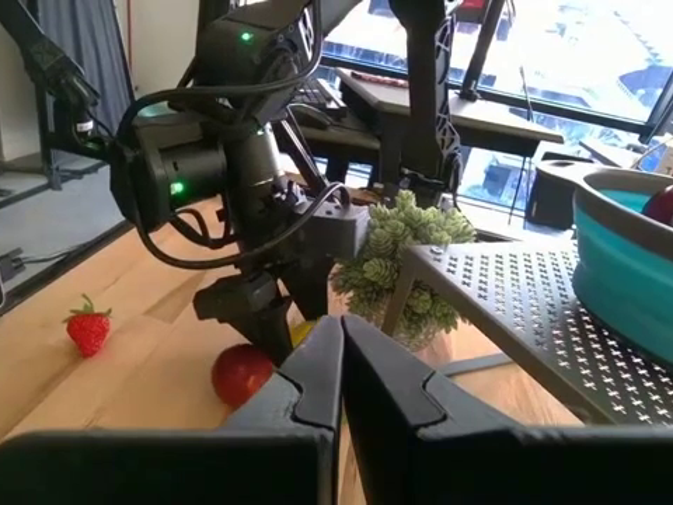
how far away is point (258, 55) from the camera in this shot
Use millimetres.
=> Around 294 millimetres.
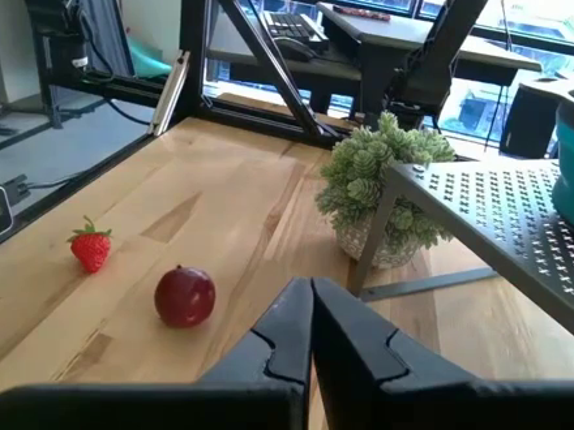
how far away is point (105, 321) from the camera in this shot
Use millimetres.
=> Around 320 millimetres.
